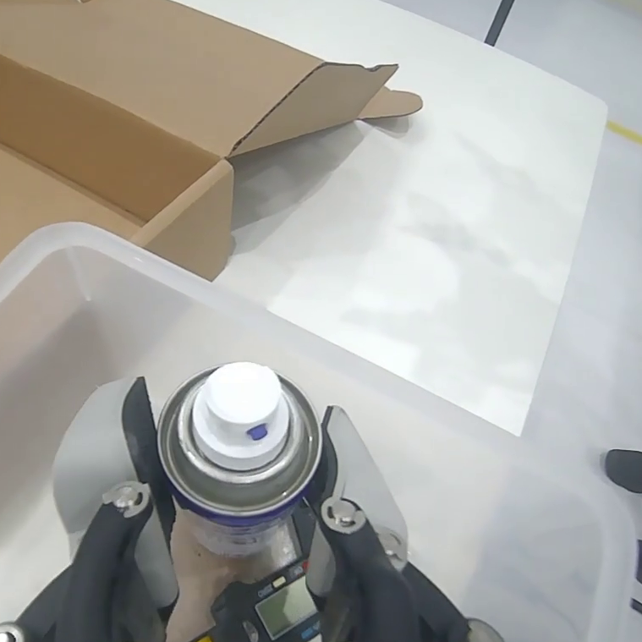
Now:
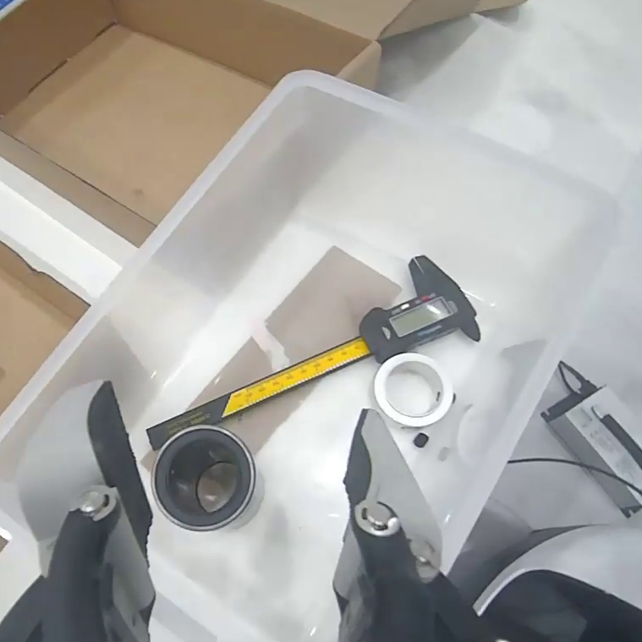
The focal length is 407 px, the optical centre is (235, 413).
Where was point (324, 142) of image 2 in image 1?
[133, 323]
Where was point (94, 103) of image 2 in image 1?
out of view
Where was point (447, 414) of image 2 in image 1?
out of view
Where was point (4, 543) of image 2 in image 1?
out of view
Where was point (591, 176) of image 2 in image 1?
[511, 337]
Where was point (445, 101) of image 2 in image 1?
[327, 233]
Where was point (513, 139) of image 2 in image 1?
[413, 287]
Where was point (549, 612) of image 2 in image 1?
out of view
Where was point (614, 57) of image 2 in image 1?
[519, 180]
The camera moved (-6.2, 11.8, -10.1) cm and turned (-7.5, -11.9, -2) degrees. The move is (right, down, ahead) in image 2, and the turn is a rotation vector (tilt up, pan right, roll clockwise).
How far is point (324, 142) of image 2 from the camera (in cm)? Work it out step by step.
Match in image 1: (133, 323)
Lens distortion: too large to triangulate
Depth by eye ≈ 25.5 cm
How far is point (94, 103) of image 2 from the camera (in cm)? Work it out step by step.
Match in image 1: out of view, so can't triangulate
Depth by eye ≈ 38.0 cm
